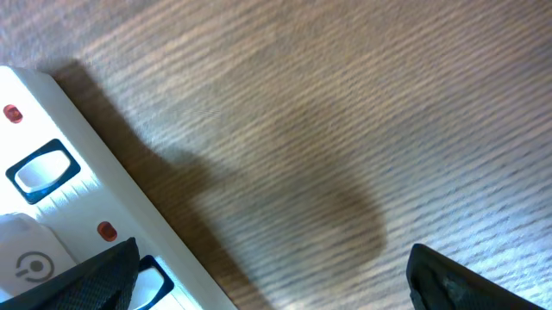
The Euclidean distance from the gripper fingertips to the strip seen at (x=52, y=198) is 8.3 centimeters.
